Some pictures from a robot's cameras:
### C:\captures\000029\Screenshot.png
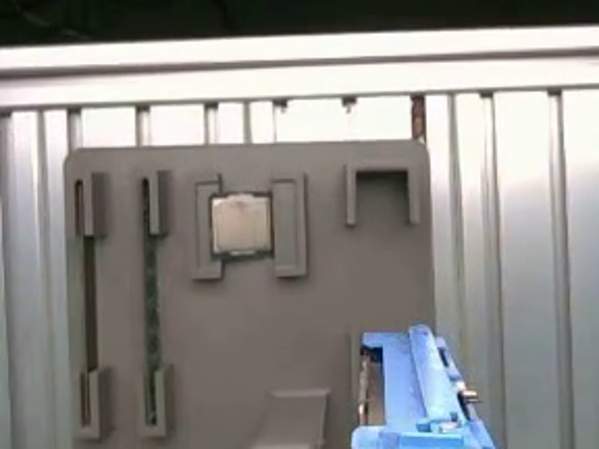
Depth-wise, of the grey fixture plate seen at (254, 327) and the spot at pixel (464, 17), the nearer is the grey fixture plate seen at (254, 327).
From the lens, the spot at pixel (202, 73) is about forty-eight centimetres away.
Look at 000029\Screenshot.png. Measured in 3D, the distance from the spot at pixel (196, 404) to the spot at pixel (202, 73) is nineteen centimetres.
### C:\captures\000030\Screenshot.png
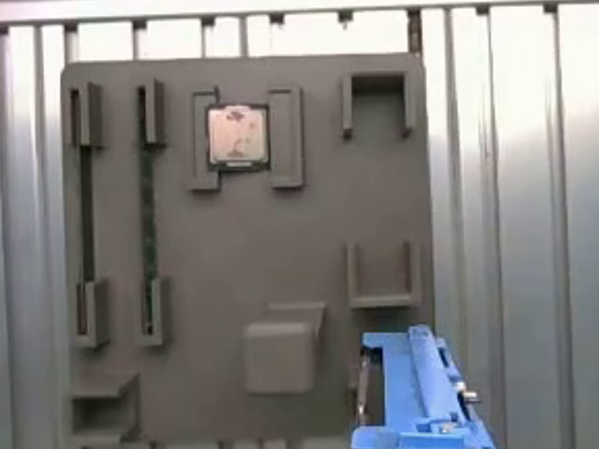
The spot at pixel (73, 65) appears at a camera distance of forty-eight centimetres.
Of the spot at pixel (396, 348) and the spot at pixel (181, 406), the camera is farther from the spot at pixel (181, 406).
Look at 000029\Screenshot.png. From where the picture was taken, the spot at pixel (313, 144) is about forty-seven centimetres away.
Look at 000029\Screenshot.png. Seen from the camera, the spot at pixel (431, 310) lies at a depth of forty-seven centimetres.
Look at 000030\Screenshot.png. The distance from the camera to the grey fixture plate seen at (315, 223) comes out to forty-seven centimetres.
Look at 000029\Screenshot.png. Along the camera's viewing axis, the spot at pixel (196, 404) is forty-eight centimetres out.
